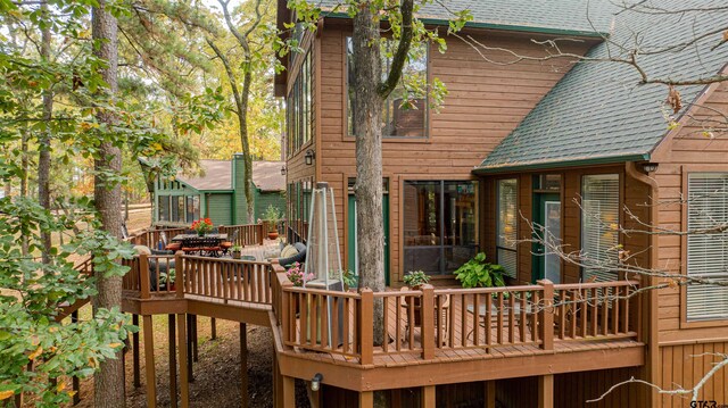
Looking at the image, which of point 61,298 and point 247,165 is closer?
point 61,298

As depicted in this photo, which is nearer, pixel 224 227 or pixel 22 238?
pixel 22 238

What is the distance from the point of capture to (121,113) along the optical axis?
4.16 metres

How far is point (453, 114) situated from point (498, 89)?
45.0 inches

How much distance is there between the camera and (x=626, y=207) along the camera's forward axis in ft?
17.1

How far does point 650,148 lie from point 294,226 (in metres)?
8.94

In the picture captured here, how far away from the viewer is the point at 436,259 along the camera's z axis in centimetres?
867

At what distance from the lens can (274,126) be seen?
21953 millimetres

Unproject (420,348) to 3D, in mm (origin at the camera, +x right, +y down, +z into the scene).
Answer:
(659, 1690, 4992)

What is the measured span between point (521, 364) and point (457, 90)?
5554 millimetres

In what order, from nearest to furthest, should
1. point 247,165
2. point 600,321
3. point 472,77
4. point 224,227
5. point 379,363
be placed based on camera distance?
point 379,363
point 600,321
point 472,77
point 224,227
point 247,165

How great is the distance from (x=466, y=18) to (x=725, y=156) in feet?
12.2

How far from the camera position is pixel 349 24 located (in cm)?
803

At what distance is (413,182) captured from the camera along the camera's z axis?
8594mm

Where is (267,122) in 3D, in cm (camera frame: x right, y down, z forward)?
(-518, -442, 2300)

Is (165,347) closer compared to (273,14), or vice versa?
(165,347)

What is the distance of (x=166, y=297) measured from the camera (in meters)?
7.68

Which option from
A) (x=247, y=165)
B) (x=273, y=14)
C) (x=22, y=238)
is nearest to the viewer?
(x=22, y=238)

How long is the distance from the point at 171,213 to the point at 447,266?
17.7 metres

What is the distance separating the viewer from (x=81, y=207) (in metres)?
4.42

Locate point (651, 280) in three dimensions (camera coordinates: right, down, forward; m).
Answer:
(3.52, 0.93, 5.22)

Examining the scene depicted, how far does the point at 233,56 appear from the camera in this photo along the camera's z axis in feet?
68.6

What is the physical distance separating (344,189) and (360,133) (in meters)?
2.78
